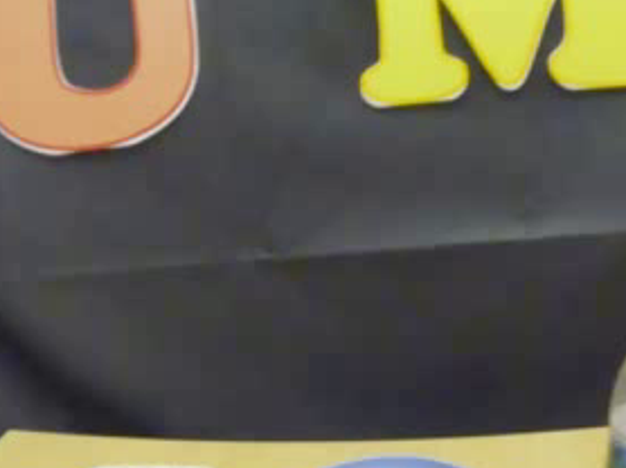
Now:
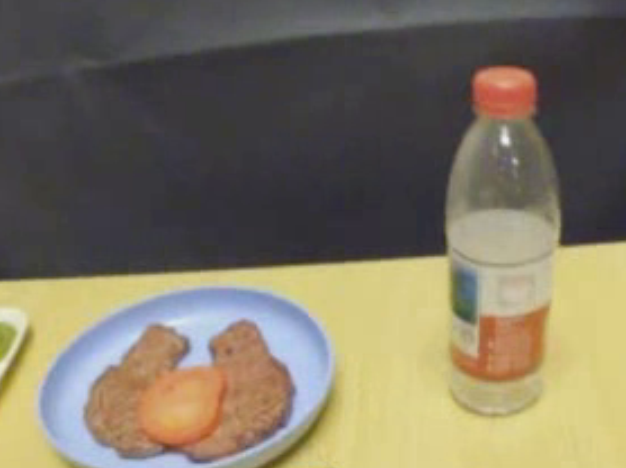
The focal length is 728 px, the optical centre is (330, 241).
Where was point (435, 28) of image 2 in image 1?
[567, 238]
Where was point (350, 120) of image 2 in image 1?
[492, 310]
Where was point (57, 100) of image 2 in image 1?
[234, 280]
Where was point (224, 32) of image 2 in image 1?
[389, 232]
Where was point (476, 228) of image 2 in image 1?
out of view
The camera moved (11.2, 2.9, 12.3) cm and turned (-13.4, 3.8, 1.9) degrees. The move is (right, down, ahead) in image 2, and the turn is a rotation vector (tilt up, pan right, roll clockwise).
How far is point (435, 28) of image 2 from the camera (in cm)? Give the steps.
Match in image 1: (567, 238)
Lens distortion: too large to triangulate
Estimated depth ~ 66.0 cm
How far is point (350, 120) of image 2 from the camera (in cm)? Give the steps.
Match in image 1: (492, 310)
Lens distortion: too large to triangulate
Estimated depth ~ 70.9 cm
